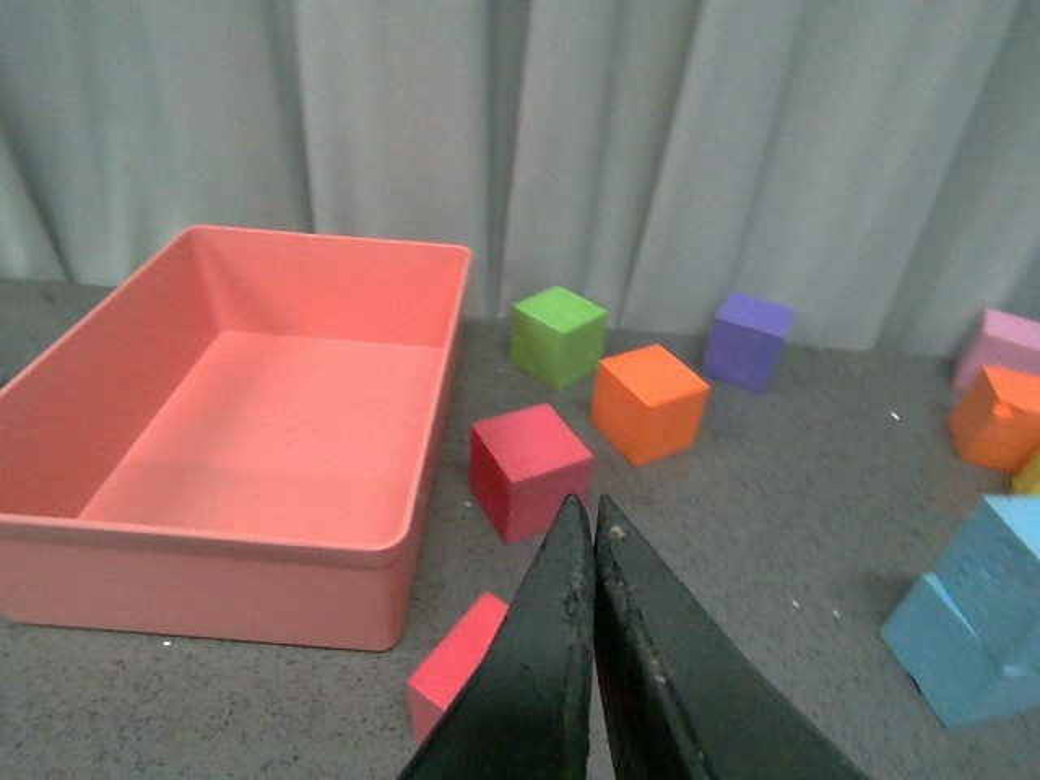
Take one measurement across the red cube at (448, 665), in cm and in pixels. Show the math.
True span ~ 6.7 cm
Opposite edges: (411, 717), (498, 597)
Apparent span = sqrt((498 - 411)**2 + (717 - 597)**2) = 148 px
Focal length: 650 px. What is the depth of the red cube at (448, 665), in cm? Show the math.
Distance from the camera = focal length * true span / apparent span = 650 * 6.7 / 148 = 29.4 cm
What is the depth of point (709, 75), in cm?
51.0
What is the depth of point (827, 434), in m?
0.55
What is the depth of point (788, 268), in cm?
62.5
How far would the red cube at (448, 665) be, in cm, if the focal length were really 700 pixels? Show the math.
Distance from the camera = focal length * true span / apparent span = 700 * 6.7 / 148 = 31.7 cm
